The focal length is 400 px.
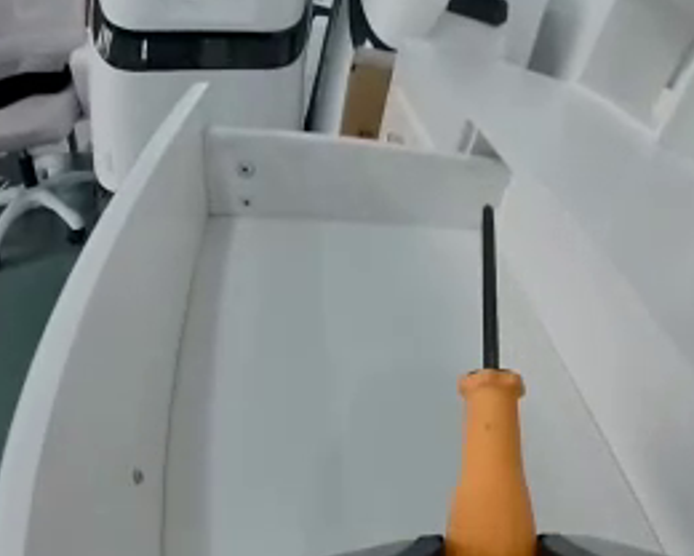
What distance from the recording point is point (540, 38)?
116.1 cm

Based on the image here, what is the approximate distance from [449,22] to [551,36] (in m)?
0.426

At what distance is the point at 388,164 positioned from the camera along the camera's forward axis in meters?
0.384

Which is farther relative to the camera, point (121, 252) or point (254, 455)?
point (254, 455)

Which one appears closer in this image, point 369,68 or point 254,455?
point 254,455

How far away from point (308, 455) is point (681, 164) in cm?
60.4

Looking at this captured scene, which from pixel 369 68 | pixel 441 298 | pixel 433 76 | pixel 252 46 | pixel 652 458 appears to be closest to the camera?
pixel 652 458

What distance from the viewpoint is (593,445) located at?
0.754 ft

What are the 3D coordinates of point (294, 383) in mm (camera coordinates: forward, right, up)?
(266, -36, -68)

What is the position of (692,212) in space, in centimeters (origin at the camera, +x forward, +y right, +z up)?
(30.1, 32.6, 8.0)

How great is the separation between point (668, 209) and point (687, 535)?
0.279 meters

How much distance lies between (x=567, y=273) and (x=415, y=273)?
0.440 ft

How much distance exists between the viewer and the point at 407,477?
0.217 metres

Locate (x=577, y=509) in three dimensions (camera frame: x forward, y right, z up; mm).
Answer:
(194, 137, -144)

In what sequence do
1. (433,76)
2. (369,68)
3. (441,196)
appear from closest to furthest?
(441,196)
(433,76)
(369,68)

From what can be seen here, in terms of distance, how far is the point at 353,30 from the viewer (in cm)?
104.9

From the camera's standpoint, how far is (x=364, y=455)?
0.228 m

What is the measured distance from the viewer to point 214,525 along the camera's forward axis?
195 millimetres

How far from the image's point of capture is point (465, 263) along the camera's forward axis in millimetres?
382

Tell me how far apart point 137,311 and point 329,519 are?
0.145m

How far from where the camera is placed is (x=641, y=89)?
0.681 m

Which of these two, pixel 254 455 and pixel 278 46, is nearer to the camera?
pixel 254 455

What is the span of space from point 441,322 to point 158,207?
8.40 inches
